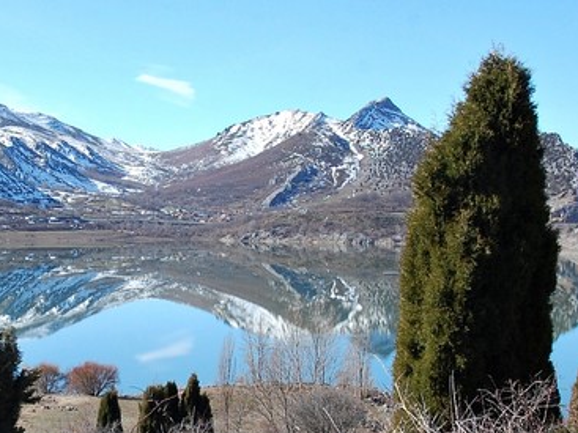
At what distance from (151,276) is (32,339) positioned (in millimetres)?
32715

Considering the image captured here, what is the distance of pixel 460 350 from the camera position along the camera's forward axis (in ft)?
27.3

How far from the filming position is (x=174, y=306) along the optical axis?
2261 inches

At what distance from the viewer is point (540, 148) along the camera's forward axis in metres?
8.90

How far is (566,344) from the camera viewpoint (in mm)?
42462

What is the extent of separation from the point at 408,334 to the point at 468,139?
6.26ft

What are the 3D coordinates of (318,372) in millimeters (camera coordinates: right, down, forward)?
(812, 4554, 26683)

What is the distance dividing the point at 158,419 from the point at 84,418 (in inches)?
172

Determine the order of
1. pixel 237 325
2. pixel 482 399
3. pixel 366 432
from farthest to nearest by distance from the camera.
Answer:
pixel 237 325
pixel 366 432
pixel 482 399

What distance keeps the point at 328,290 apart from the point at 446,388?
57883 millimetres

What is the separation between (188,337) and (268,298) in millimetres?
16932

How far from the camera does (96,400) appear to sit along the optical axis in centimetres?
2923

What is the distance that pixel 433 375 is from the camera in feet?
27.5

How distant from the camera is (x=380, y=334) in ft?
148

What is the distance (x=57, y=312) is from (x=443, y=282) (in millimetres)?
47530

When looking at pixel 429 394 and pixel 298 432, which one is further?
pixel 298 432

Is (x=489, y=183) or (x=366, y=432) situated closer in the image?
(x=489, y=183)

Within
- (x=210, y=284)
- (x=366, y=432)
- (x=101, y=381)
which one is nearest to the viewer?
(x=366, y=432)

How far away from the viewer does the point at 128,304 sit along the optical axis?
190 feet

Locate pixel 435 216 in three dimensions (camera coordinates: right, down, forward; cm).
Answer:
(133, 0, 860)

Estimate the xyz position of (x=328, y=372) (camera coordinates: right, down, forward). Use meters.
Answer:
(1.28, 5.39, 31.65)

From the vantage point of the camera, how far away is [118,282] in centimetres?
7072

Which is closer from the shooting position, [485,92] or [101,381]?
[485,92]
